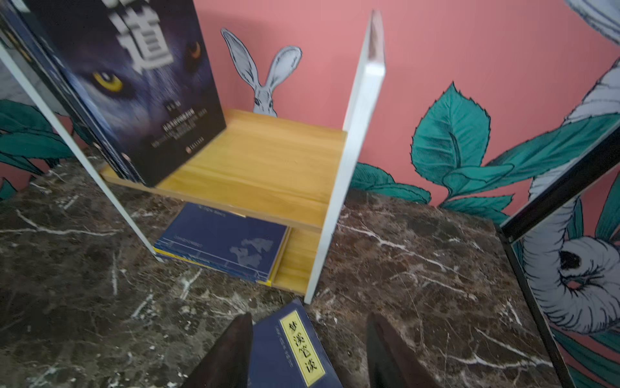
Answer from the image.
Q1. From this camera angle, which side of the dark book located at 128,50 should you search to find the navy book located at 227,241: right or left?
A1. right

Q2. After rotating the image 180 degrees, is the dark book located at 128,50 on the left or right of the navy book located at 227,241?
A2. right

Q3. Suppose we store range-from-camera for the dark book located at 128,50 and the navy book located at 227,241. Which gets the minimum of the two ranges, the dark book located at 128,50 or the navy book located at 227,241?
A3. the dark book

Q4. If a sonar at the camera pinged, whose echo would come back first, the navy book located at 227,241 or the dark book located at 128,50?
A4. the dark book

